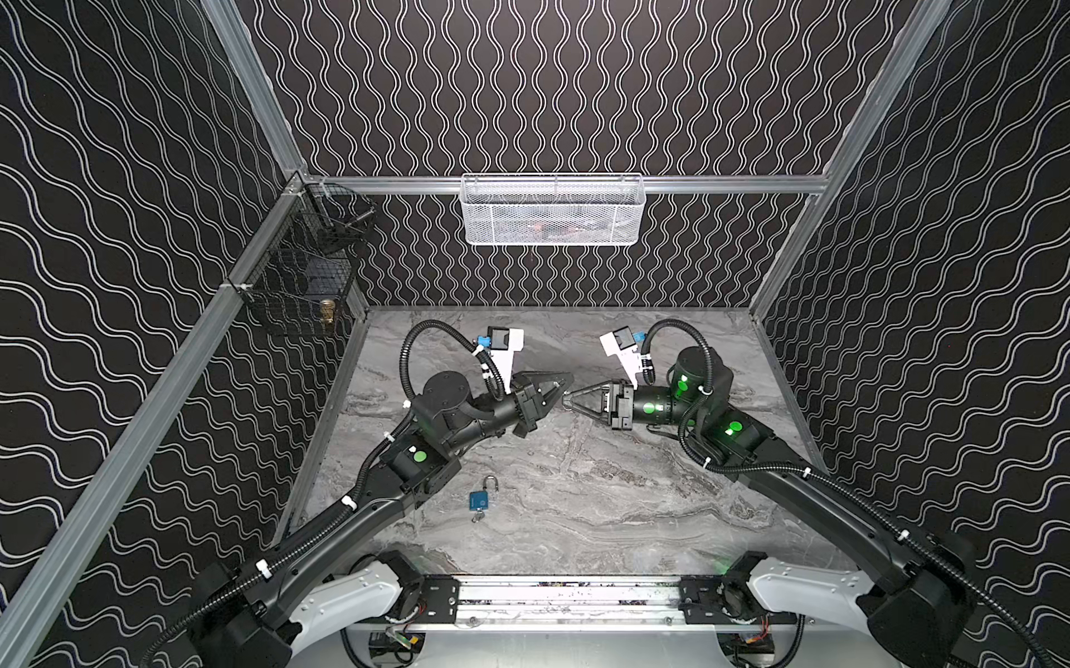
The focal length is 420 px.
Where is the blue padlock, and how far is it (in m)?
(478, 500), 0.863 m
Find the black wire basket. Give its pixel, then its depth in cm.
(295, 284), 94.2 cm
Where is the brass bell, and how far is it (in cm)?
(326, 305), 82.3 cm
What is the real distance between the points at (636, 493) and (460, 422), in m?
0.522
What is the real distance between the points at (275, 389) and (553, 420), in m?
0.602
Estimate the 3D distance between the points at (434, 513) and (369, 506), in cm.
41.6
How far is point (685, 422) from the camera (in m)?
0.562
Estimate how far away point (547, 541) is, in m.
0.828
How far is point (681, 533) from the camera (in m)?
0.837
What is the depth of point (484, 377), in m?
0.572
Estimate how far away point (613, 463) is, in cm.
92.9
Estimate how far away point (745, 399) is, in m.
1.030
